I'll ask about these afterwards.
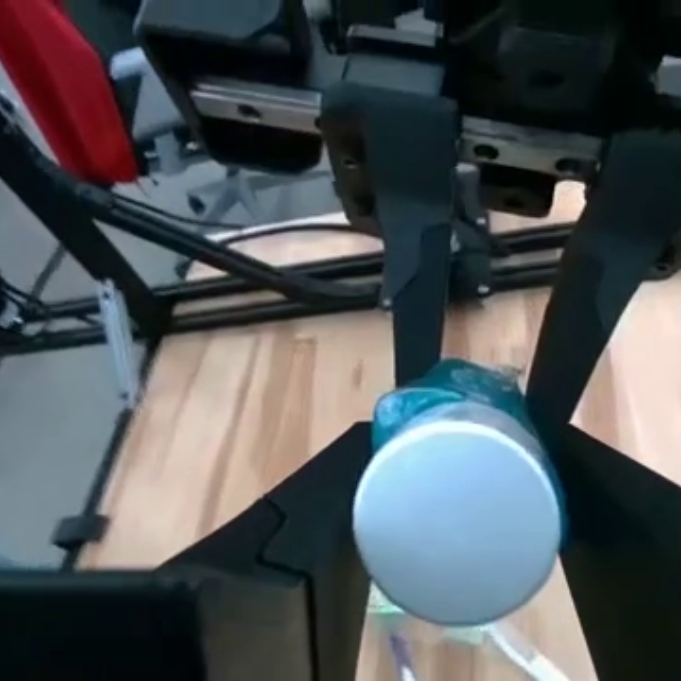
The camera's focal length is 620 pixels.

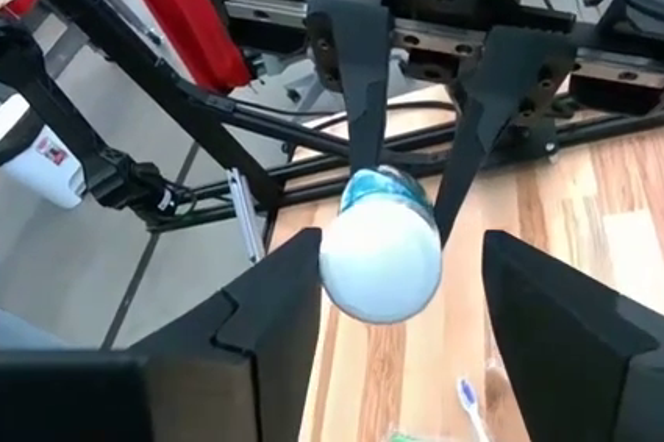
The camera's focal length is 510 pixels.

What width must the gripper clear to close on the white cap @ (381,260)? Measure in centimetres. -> 2 centimetres
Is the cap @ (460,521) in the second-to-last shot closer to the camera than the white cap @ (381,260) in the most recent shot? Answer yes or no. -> yes
